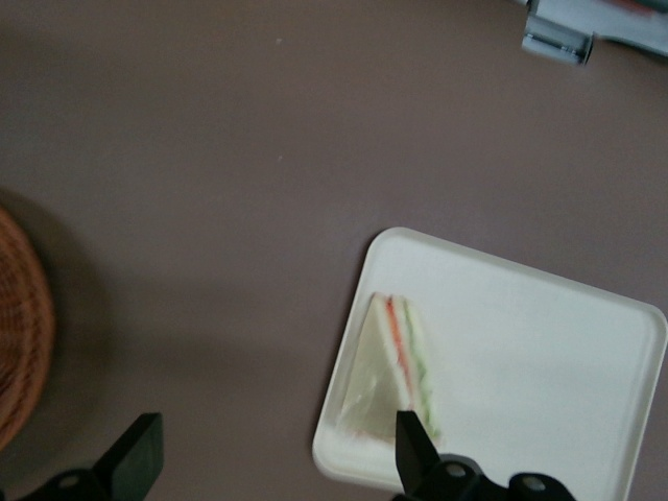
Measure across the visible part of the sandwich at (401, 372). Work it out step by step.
Actual size ≈ 14.1 cm
Edge pixels: (386, 440), (416, 309)
Size in the image = √((416 − 386)² + (440 − 309)²) = 134 px
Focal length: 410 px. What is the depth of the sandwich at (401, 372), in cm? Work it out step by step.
Depth = focal length × actual size / size in the image = 410 × 14.1 / 134 = 43.1 cm
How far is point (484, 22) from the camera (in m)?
0.454
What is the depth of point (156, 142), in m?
0.397
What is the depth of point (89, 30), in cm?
39.0
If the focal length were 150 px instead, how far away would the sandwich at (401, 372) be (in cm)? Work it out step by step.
Depth = focal length × actual size / size in the image = 150 × 14.1 / 134 = 15.8 cm
